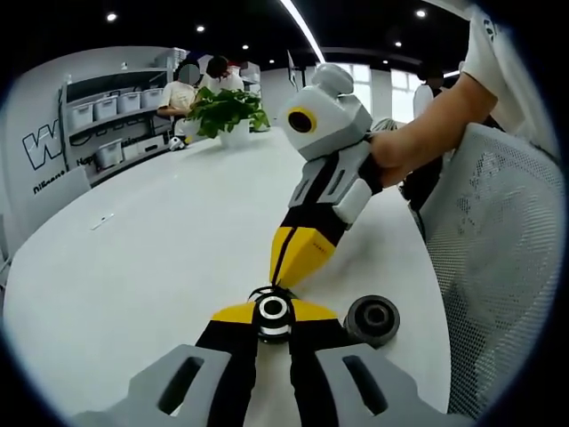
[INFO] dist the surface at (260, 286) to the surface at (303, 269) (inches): 2
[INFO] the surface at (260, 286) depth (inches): 6
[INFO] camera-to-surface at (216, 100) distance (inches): 26
